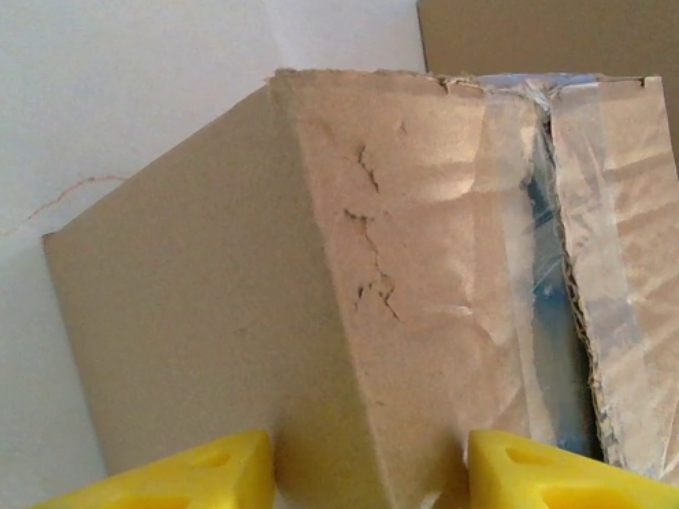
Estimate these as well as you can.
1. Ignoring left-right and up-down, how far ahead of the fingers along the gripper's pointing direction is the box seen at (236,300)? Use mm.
13
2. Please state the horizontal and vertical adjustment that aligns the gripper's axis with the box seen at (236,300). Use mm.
left 23 / up 24
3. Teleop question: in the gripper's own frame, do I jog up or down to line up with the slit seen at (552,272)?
up
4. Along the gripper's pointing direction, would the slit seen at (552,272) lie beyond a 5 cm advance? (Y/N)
N
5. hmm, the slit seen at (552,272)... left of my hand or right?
right
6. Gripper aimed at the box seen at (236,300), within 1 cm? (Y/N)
N
